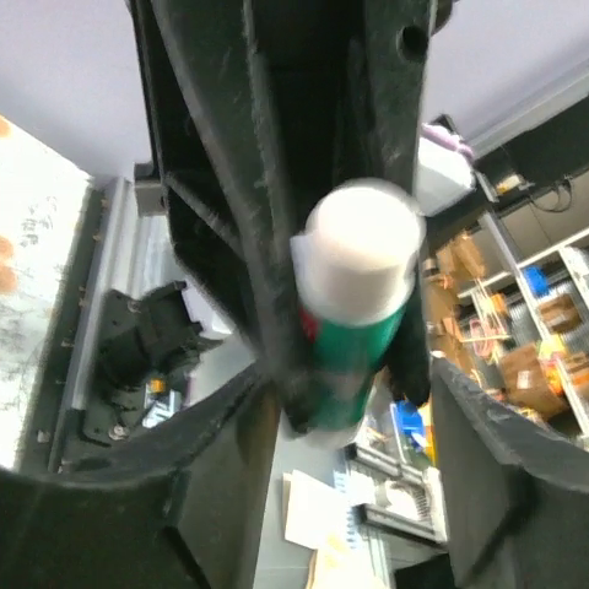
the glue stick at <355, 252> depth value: 0.080 metres
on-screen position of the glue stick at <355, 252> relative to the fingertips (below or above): above
